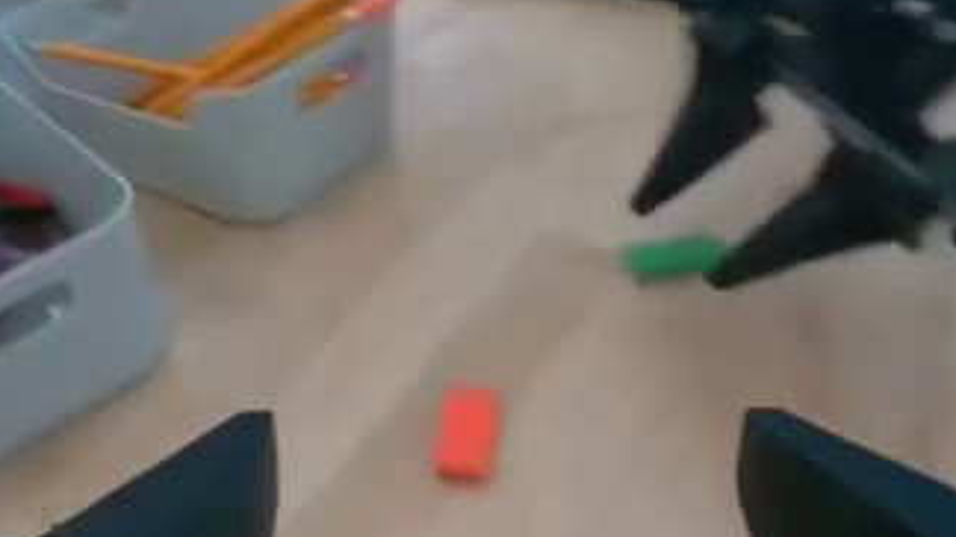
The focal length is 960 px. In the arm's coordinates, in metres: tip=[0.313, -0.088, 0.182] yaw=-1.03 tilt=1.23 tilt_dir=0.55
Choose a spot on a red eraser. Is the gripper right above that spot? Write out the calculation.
Red eraser: at (470, 432)
Going straight down, the gripper lands: below the image
Gap right in the image ≈ -0.001 m
Gap up in the image ≈ 0.177 m
Image right, in the arm's axes = (cos(yaw), sin(yaw)) = (cos(-1.03), sin(-1.03)) = (0.515, -0.857)
Image up, in the arm's axes = (-sin(yaw), cos(yaw)) = (0.857, 0.515)
Move = gap right · image right + gap up · image up = -0.001 · (0.515, -0.857) + 0.177 · (0.857, 0.515) = (0.151, 0.092) m
New position = tip + move = (0.313, -0.088) + (0.151, 0.092) = (0.464, 0.004) m
Distance to move = √(0.151² + 0.092²) = 0.177 m
Lined up (within 0.02 m)? 0.177 ≥ 0.02, so no
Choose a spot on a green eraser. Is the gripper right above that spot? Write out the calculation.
Green eraser: at (677, 255)
Going straight down, the gripper lands: below the image
Gap right in the image ≈ 0.098 m
Gap up in the image ≈ 0.282 m
Image right, in the arm's axes = (cos(yaw), sin(yaw)) = (cos(-1.03), sin(-1.03)) = (0.515, -0.857)
Image up, in the arm's axes = (-sin(yaw), cos(yaw)) = (0.857, 0.515)
Move = gap right · image right + gap up · image up = 0.098 · (0.515, -0.857) + 0.282 · (0.857, 0.515) = (0.292, 0.061) m
New position = tip + move = (0.313, -0.088) + (0.292, 0.061) = (0.605, -0.027) m
Distance to move = √(0.292² + 0.061²) = 0.298 m
Lined up (within 0.02 m)? 0.298 ≥ 0.02, so no
